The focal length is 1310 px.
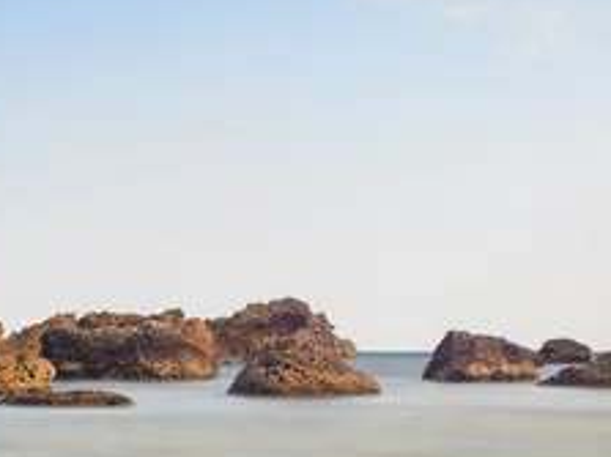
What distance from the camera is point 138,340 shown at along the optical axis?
39.1 m

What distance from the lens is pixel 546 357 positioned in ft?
189

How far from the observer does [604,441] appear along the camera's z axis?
589 inches

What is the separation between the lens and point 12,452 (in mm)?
13798

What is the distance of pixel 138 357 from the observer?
38989 millimetres

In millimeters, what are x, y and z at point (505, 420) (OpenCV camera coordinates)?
(3046, 2933, 19813)

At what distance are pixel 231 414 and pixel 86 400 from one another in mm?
3394

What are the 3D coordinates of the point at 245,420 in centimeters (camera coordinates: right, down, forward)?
(-85, 277, 1923)

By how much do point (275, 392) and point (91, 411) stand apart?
5.75m

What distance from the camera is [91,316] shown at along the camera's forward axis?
52.1 m

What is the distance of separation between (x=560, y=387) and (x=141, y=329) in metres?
13.0

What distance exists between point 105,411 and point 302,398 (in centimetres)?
565

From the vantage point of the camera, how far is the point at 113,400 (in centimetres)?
2295

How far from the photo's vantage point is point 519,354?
40329mm

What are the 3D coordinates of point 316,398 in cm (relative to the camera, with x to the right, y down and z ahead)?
(24, 339, 2639)

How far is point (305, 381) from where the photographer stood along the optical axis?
1060 inches
